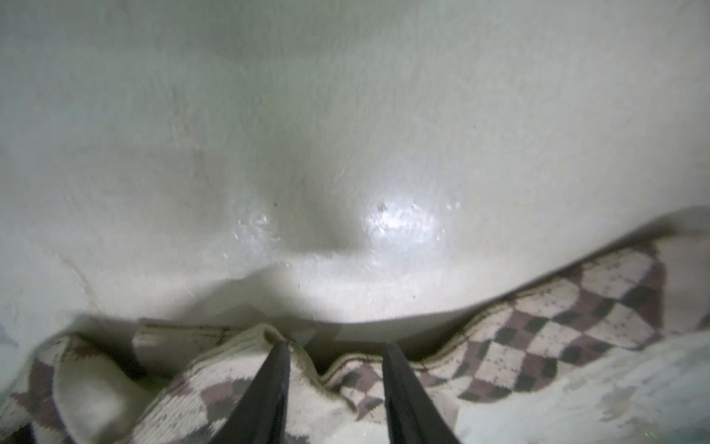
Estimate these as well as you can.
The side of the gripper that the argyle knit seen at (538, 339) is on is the right.
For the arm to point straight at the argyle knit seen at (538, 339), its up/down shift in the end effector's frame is 0.031 m down.
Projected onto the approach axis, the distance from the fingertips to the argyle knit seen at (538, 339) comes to 0.032 m.
